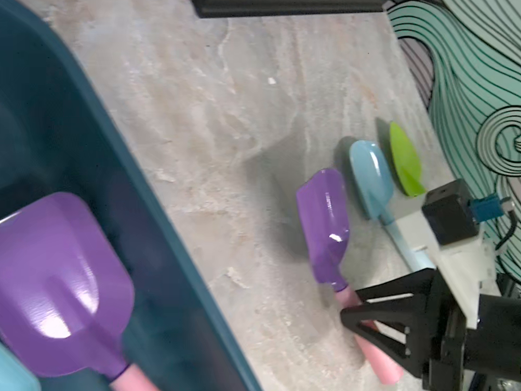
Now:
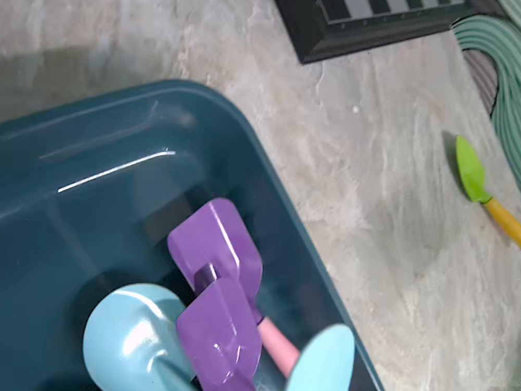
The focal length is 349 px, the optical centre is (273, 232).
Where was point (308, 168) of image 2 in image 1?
[204, 145]
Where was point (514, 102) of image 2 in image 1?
[450, 94]
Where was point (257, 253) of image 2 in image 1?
[111, 254]
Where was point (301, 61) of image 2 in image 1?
[198, 13]
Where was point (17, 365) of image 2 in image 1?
out of view
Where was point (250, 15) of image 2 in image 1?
out of view
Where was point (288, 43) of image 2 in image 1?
out of view
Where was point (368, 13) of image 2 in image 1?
out of view
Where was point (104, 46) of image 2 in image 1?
out of view
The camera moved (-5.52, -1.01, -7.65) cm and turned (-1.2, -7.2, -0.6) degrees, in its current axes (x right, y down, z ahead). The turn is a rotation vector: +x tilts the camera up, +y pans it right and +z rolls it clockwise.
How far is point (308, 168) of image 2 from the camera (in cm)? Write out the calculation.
Same point in image 1: (204, 145)
Lens distortion: small, but non-square pixels can throw off triangulation
Estimated depth: about 36.0 cm
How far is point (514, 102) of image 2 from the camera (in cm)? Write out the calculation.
Same point in image 1: (450, 94)
Lens distortion: small, but non-square pixels can throw off triangulation
Estimated depth: about 63.1 cm
